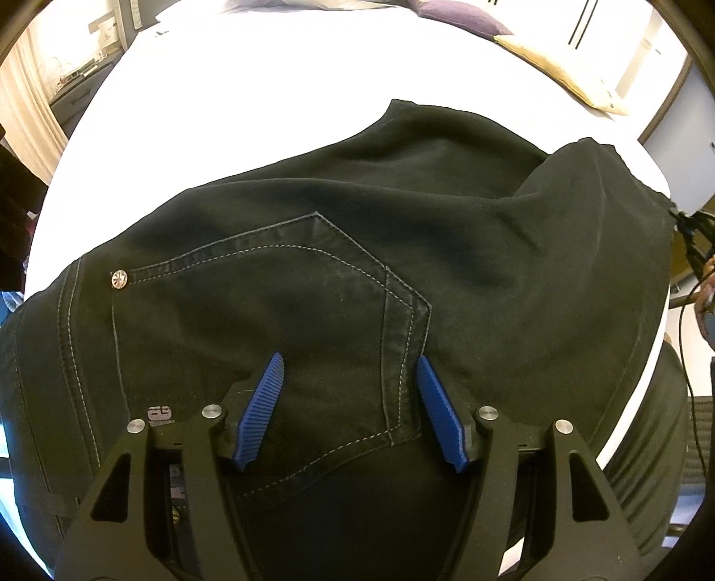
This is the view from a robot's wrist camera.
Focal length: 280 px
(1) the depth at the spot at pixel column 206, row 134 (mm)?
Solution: approx. 271 mm
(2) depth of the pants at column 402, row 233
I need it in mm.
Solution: approx. 137 mm
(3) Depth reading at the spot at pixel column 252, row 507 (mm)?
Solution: approx. 89 mm
